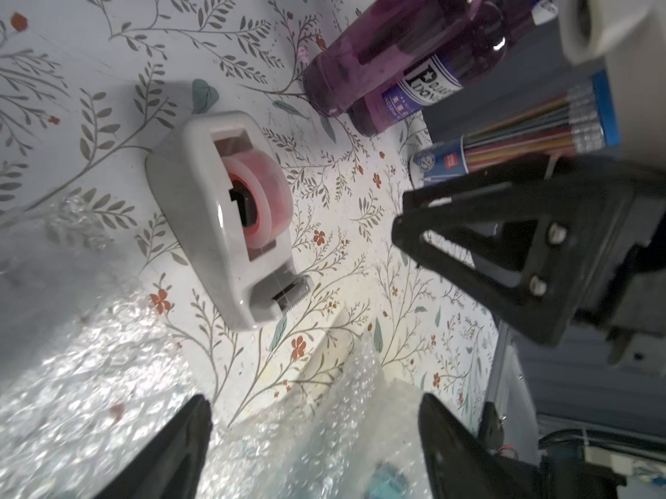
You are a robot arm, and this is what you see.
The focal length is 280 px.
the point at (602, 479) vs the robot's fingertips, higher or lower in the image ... lower
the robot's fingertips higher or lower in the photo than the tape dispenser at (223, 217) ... lower
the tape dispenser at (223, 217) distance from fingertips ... 92mm
